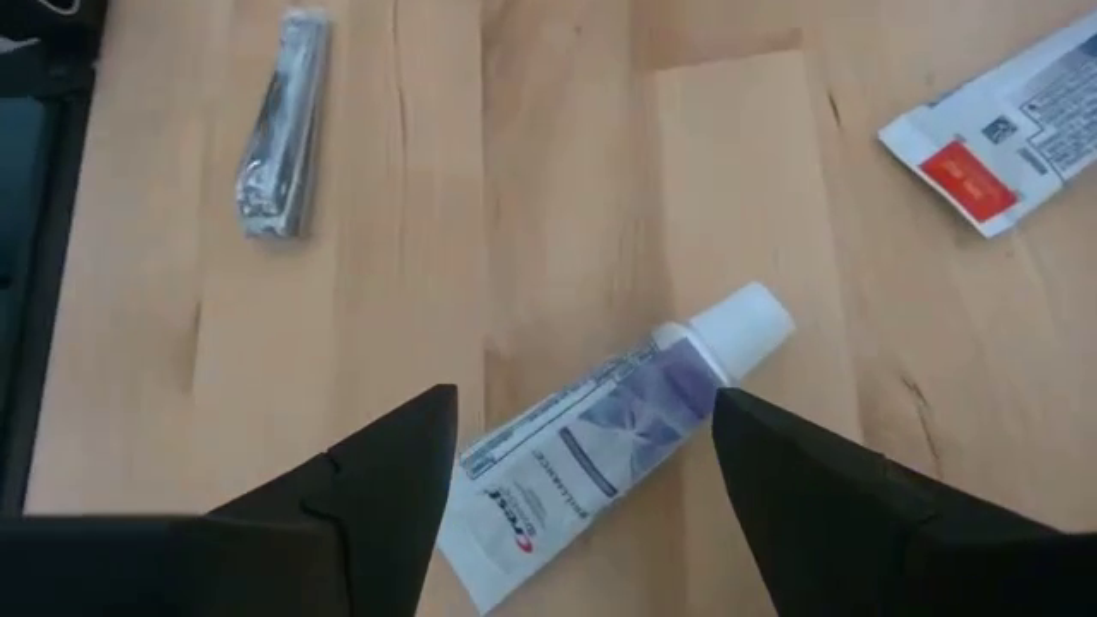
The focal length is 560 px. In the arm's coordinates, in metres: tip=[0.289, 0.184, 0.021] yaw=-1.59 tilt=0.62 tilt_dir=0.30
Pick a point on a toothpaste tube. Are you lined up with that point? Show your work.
Toothpaste tube: pixel (604, 439)
Where the gripper would land if lowered vertically: (607, 411)
Error right in the image ≈ -0.001 m
Error up in the image ≈ -0.006 m
Image right, in the arm's axes = (cos(yaw), sin(yaw)) = (cos(-1.59), sin(-1.59)) = (-0.019, -1.000)
Image up, in the arm's axes = (-sin(yaw), cos(yaw)) = (1.000, -0.019)
Move = error right × image right + error up × image up = -0.001 × (-0.019, -1.000) + (-0.006) × (1.000, -0.019) = (-0.006, 0.001) m
New position = tip + move = (0.289, 0.184) + (-0.006, 0.001) = (0.283, 0.185) m
Distance to move = √((-0.006)² + 0.001²) = 0.006 m
Lined up (within 0.02 m)? 0.006 < 0.02, so yes
